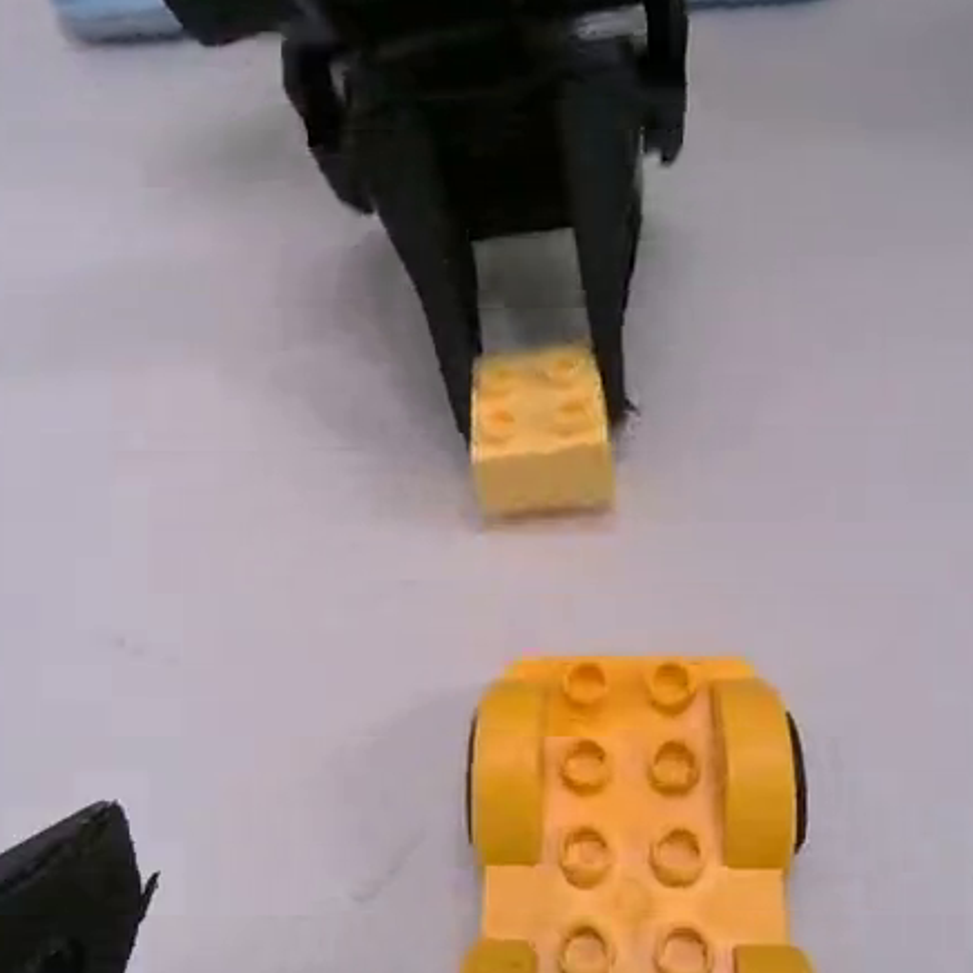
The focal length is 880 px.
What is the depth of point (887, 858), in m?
0.17
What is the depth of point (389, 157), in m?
0.21
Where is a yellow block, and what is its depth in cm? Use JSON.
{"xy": [543, 456], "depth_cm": 20.5}
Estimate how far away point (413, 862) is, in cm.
17.2
